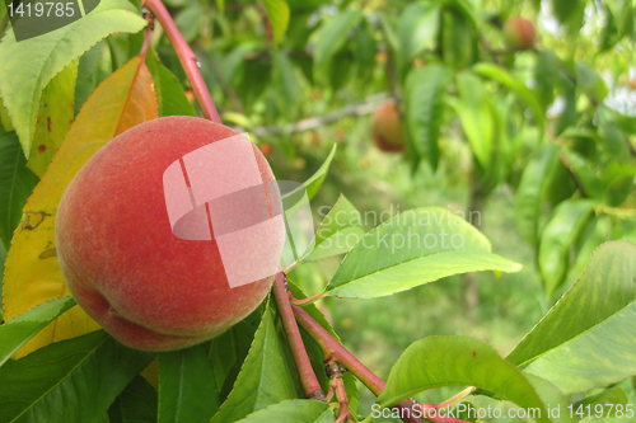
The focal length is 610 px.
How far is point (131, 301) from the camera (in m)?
0.160
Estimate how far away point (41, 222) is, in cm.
18.6
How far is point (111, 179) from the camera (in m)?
0.163
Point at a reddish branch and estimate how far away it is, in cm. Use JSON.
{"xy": [297, 341], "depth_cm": 17.4}
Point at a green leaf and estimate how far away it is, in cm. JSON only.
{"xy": [414, 253], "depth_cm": 20.2}
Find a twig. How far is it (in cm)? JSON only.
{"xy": [326, 118], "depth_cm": 67.7}
